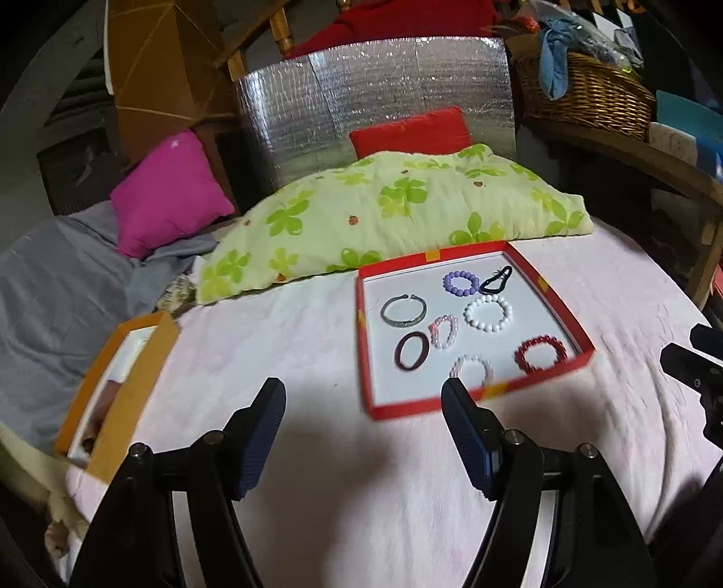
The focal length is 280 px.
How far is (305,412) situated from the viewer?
29.9 cm

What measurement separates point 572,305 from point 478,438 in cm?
37.4

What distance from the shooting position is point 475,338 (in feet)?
1.05

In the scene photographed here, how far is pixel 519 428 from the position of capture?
224 mm

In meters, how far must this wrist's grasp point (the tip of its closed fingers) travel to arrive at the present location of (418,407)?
0.15

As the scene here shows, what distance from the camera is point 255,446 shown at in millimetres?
78

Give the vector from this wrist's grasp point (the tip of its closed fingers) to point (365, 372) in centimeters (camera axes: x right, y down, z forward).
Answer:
(0.5, 3.2, 16.5)

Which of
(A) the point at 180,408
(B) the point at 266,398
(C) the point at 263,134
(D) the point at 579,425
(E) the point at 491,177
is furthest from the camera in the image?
(C) the point at 263,134

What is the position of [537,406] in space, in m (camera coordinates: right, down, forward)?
(0.183, 0.100, 0.234)

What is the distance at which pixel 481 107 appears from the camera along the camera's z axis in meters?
0.73

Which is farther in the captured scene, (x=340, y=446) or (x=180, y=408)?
(x=180, y=408)

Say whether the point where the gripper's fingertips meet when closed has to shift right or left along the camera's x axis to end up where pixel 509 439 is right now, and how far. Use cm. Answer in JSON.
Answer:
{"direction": "right", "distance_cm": 4.6}

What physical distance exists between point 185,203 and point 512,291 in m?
0.81

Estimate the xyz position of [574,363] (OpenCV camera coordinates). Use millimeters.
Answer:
(236, 59, 237)

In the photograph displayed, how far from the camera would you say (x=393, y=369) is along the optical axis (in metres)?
0.32

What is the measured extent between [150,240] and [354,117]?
0.79 metres

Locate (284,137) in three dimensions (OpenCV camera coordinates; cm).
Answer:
(-29.0, -65.2, 87.1)

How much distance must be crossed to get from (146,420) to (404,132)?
3.419ft

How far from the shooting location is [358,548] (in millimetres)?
177

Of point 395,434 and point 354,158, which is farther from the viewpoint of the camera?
point 354,158

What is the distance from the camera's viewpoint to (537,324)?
310 millimetres

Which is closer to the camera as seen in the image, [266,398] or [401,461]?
[266,398]

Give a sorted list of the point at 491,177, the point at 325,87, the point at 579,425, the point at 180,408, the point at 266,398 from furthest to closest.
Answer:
the point at 325,87
the point at 491,177
the point at 180,408
the point at 579,425
the point at 266,398

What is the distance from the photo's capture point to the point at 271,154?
91.2 centimetres

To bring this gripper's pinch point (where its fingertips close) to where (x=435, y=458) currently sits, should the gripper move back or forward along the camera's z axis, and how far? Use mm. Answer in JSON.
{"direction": "forward", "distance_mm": 98}

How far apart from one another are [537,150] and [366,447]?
3.842ft

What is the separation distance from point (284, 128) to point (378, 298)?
2.782 feet
